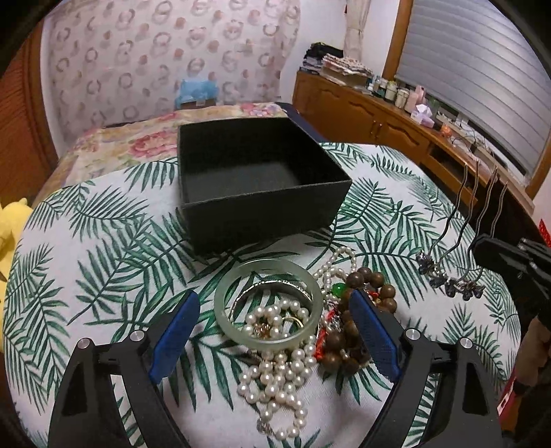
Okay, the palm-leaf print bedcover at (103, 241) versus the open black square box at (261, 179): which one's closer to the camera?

the palm-leaf print bedcover

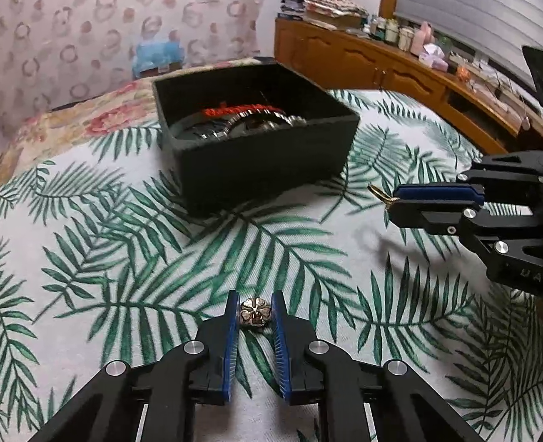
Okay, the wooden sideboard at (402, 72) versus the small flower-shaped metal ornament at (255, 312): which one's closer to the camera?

the small flower-shaped metal ornament

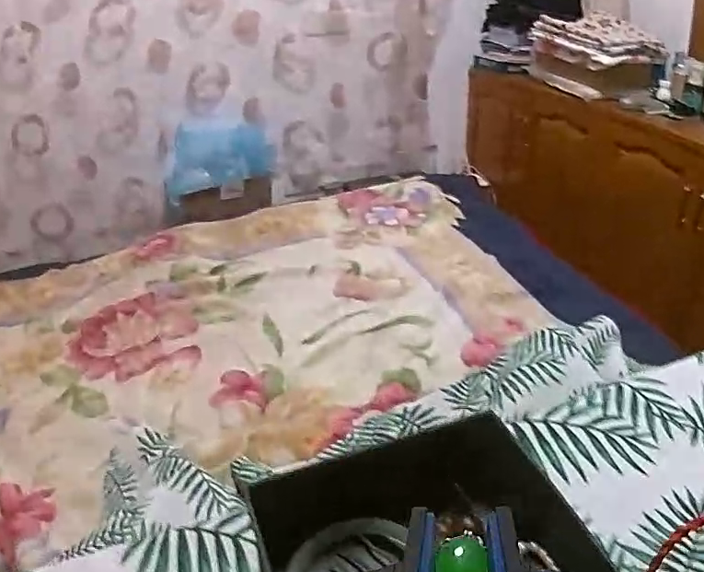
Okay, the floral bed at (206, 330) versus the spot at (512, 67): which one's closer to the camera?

the floral bed at (206, 330)

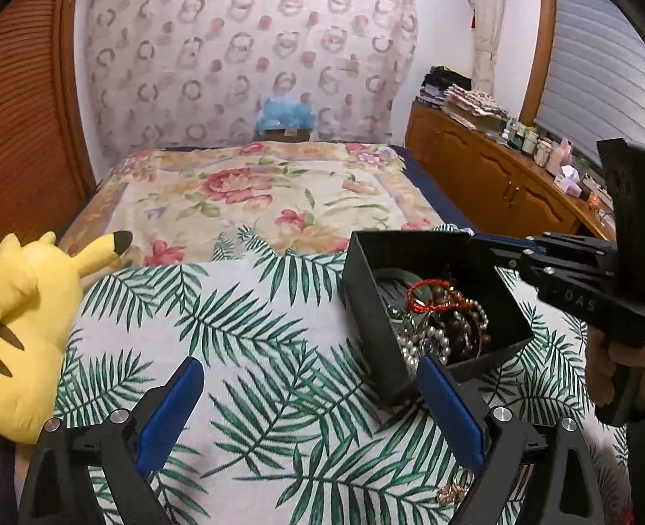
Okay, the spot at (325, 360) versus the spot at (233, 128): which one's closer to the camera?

the spot at (325, 360)

